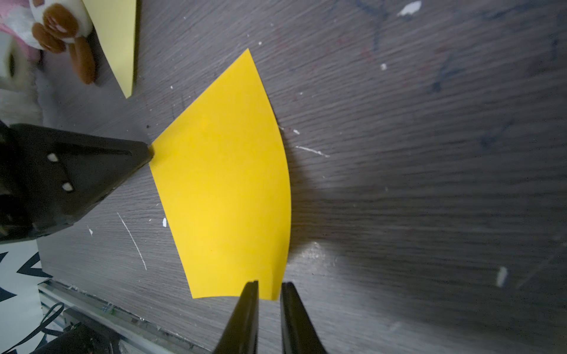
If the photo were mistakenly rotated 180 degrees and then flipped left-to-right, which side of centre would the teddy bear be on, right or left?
Left
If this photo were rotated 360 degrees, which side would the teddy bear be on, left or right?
Left
